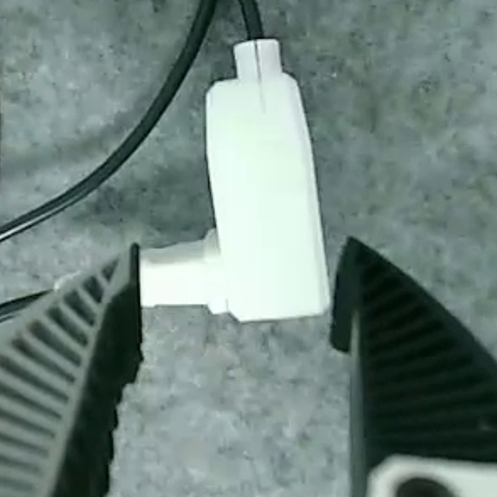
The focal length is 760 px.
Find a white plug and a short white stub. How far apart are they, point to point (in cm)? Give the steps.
White plug: at (266, 174), depth ~ 15.2 cm
Short white stub: at (174, 276), depth ~ 15.9 cm
Difference in the image plane ~ 2.9 cm
Depth difference = 15.9 - 15.2 = 0.7 cm
Total distance = sqrt(difference in the image plane**2 + depth difference**2) = sqrt(2.9**2 + 0.7**2) = 3.0 cm
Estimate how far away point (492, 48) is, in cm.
16.9
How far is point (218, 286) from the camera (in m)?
0.157
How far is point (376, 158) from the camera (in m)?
0.176
